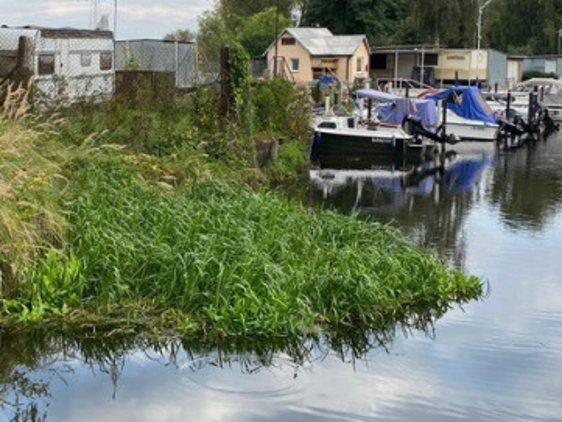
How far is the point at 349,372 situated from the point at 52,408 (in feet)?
8.04

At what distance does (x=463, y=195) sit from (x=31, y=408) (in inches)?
550

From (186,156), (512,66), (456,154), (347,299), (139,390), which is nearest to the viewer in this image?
(139,390)

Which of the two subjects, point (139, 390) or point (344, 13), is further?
point (344, 13)

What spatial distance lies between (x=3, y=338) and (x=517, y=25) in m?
66.4

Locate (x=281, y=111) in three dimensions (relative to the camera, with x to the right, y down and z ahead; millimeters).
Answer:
(-7, -2136, 20529)

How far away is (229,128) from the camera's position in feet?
54.2

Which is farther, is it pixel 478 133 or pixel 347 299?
pixel 478 133

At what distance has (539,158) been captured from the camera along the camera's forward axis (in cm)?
2747

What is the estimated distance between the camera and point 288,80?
21332 mm

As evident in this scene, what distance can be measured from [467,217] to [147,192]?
736cm

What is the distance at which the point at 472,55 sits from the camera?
51851 mm

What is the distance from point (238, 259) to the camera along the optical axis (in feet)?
29.4

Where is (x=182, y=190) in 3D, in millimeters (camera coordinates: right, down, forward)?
(-1226, -252, 11902)

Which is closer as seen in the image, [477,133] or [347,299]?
[347,299]

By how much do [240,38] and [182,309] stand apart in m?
51.5

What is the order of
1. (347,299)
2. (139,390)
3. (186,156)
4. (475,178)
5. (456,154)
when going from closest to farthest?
(139,390)
(347,299)
(186,156)
(475,178)
(456,154)

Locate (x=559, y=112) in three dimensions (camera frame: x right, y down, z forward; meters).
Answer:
(11.87, -4.25, 42.65)

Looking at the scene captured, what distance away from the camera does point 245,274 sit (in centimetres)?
874

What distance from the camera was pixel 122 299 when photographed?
8407 mm

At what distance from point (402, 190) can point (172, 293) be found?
11.9 meters

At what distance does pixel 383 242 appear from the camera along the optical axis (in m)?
10.9

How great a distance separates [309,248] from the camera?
9.87 m
